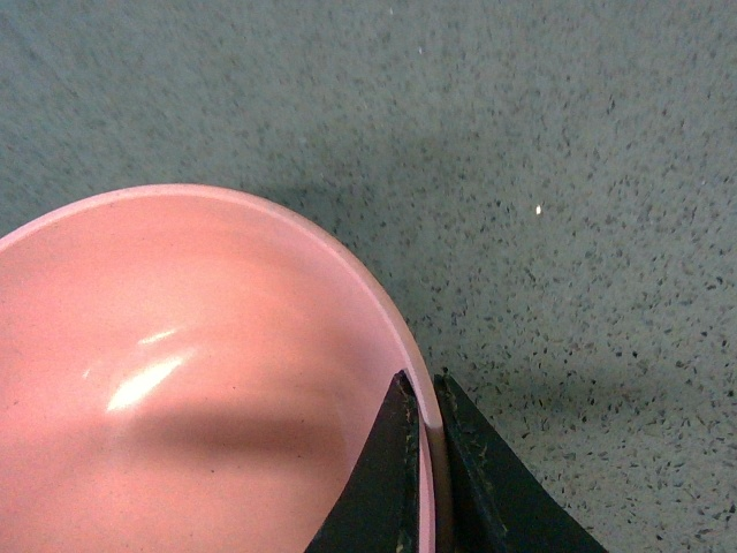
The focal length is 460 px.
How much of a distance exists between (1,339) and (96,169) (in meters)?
0.132

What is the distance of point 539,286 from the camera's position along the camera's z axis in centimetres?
17.8

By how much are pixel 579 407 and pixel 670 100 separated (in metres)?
0.143

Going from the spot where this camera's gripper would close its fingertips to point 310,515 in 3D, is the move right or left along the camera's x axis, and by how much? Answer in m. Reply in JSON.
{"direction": "left", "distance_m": 0.024}

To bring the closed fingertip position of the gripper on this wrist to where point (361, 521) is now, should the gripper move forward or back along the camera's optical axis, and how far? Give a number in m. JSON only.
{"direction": "back", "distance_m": 0.039}

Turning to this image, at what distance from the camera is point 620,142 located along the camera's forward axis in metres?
0.196

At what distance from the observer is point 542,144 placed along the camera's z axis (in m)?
0.200

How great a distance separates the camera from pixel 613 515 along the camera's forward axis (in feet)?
0.487

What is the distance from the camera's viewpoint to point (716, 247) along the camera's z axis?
17.5 cm

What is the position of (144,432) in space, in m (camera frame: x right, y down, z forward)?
(-0.068, 0.046, 0.139)

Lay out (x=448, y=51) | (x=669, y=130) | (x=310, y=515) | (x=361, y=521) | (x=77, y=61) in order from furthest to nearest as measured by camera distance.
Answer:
(x=77, y=61), (x=448, y=51), (x=669, y=130), (x=310, y=515), (x=361, y=521)

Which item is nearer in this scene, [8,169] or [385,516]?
[385,516]

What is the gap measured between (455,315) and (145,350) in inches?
4.31

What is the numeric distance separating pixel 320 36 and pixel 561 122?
129 millimetres

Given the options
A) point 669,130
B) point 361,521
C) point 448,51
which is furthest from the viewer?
point 448,51

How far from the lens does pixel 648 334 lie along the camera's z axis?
16.6 centimetres

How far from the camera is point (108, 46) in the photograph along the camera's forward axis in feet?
0.832

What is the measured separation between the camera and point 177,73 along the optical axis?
0.787ft

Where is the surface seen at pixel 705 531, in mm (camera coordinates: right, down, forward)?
(107, 79, 144)

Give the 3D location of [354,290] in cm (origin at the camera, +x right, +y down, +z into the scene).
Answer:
(-0.3, 0.2, 9.5)

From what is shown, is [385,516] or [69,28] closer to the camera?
[385,516]

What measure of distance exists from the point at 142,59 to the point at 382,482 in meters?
0.266

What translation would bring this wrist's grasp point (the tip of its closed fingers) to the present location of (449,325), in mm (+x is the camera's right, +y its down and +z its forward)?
(23, -6, 77)

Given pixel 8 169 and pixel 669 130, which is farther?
pixel 8 169

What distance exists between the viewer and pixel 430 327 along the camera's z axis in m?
0.177

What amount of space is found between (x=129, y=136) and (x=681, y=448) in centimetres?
27.1

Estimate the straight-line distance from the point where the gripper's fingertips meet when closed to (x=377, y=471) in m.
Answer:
0.032
